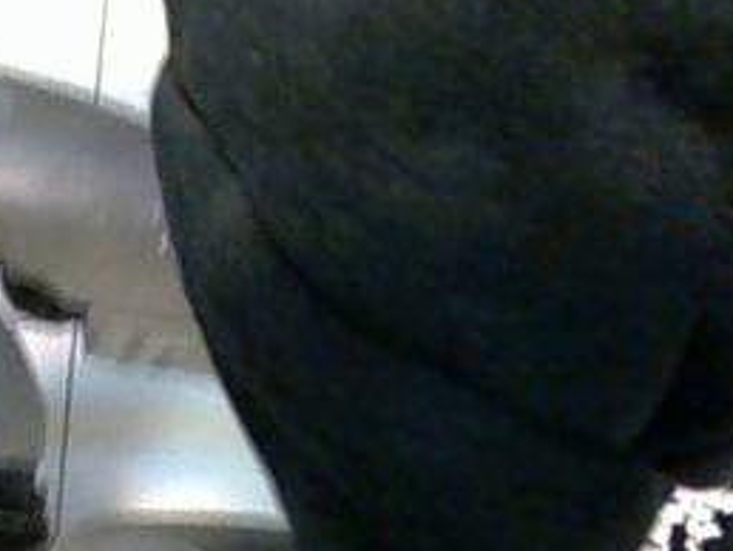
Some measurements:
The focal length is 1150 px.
### Could you tell me how far apart the surface at (x=384, y=444) and the surface at (x=129, y=330) really are? Roughly is fine.
394 mm

### Estimate the distance from the camera to the surface at (x=504, y=489). Roughly is fine.
60 mm

### Do you have the garment in sight?
Yes

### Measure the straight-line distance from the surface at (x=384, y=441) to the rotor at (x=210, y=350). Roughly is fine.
I can't tell, because I don't see any rotor.

